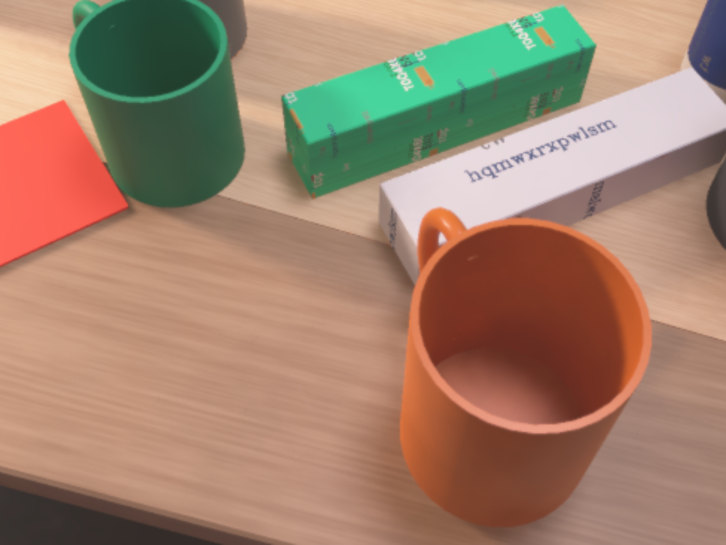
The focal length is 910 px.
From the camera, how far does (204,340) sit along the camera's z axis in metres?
0.457

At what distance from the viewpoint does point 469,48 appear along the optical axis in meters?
0.493

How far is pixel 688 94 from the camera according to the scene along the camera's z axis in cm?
49.3

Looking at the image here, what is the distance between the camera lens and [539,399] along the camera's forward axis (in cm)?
43.5

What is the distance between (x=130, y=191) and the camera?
49.4 cm

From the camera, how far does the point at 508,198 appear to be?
1.494 feet

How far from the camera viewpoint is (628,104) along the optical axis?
0.488 metres

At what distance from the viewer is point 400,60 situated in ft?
1.600

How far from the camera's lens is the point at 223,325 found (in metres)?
0.461
